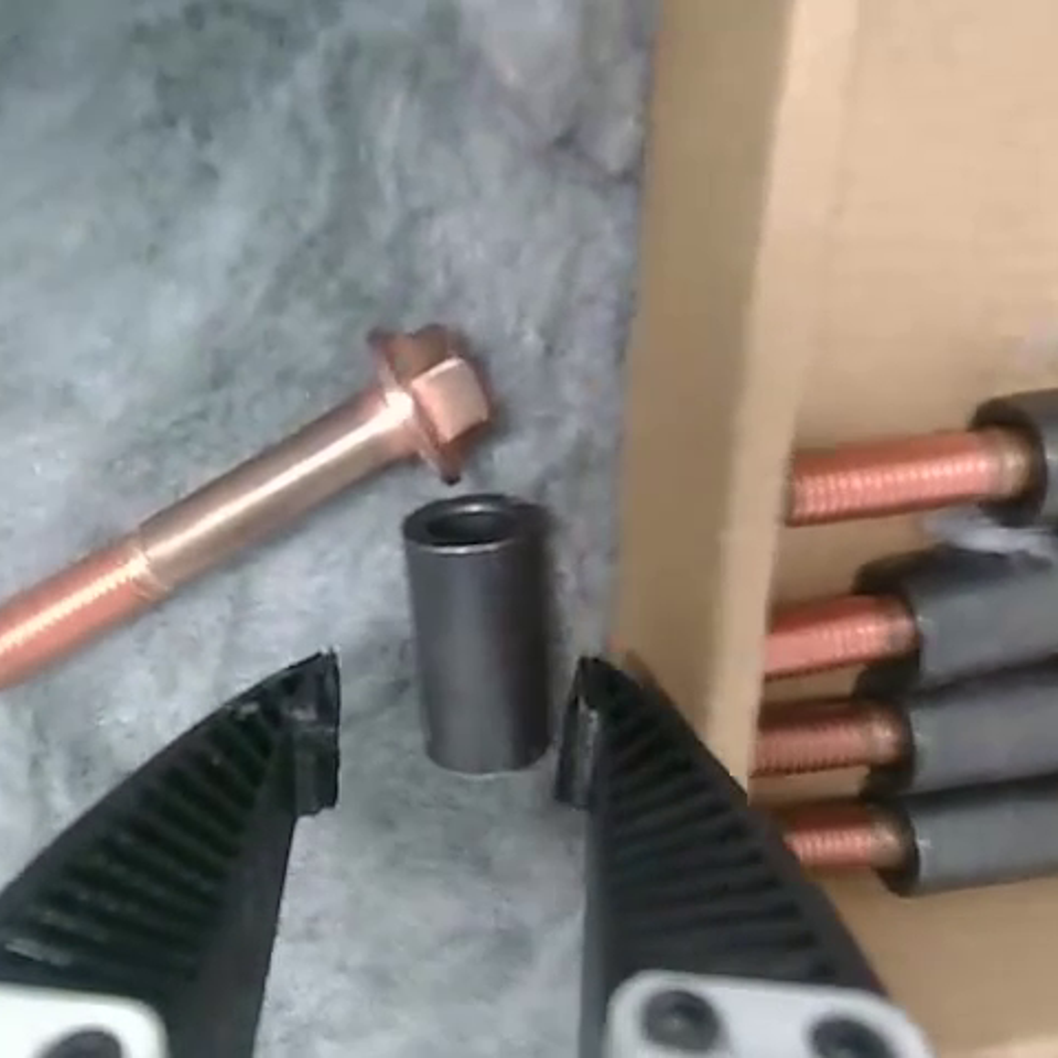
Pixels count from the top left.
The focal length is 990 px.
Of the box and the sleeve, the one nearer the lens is the box.
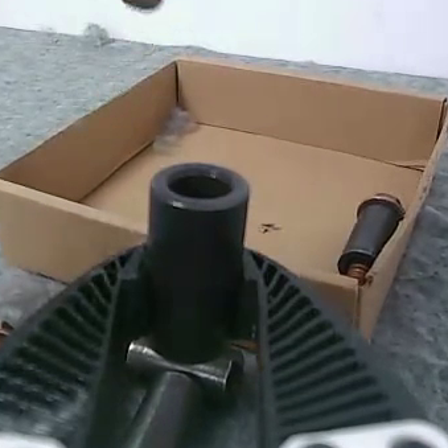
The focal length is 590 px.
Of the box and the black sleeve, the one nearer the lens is the black sleeve.
